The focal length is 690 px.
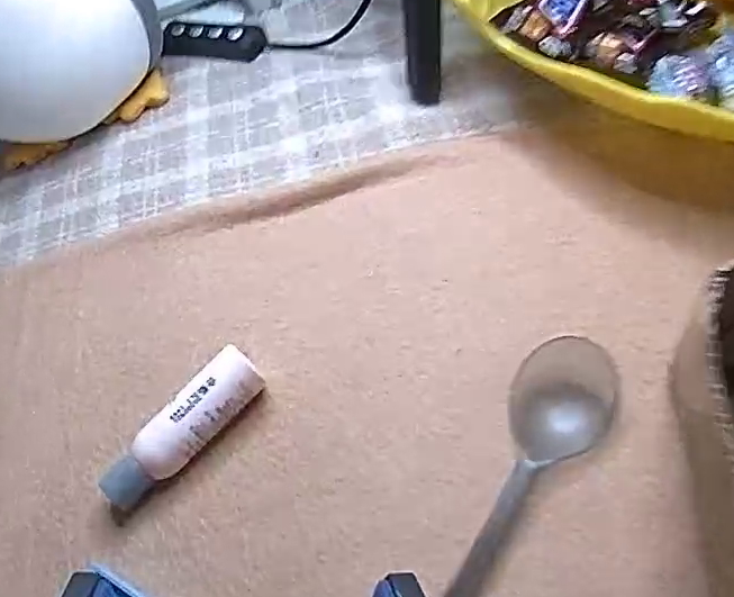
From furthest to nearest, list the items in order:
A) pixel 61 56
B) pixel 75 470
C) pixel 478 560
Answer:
pixel 61 56, pixel 75 470, pixel 478 560

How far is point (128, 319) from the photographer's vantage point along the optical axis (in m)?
0.284

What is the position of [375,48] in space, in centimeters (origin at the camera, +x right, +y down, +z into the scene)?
(0.8, -13.0, 34.5)

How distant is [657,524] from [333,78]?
250 mm

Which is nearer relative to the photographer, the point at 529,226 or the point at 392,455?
the point at 392,455

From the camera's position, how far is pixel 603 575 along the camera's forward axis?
7.78 inches

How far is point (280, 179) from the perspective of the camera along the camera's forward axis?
309 millimetres

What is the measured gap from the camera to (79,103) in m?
0.333

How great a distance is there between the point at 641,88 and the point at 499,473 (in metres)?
0.183

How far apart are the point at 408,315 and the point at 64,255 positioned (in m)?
0.171

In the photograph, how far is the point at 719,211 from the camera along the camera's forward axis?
0.257 meters

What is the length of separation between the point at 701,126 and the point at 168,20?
313mm

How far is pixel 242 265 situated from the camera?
0.287 m

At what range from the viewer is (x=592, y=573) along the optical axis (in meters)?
0.198

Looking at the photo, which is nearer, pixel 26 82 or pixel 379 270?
pixel 379 270

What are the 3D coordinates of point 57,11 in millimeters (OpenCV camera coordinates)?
(-141, -146, 294)

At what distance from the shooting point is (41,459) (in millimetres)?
257

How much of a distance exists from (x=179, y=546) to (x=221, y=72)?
0.832ft

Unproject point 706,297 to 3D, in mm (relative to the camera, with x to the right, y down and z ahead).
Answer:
(93, -4, 174)

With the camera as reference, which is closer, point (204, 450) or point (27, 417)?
point (204, 450)

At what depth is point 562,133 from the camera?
0.955 feet

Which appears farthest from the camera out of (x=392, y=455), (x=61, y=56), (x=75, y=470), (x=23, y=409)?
(x=61, y=56)

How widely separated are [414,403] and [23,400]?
171 millimetres
